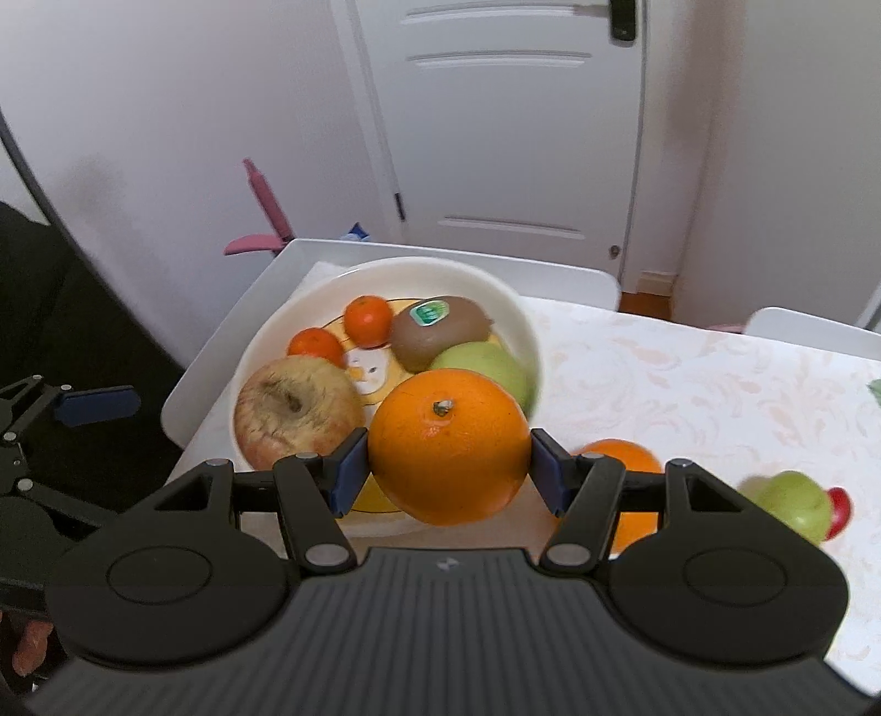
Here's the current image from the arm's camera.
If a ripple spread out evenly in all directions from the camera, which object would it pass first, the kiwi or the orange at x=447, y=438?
the orange
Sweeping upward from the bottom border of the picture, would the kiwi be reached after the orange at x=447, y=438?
yes
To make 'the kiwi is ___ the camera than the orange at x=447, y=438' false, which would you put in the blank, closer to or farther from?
closer to
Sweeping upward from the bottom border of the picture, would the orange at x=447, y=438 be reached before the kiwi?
yes
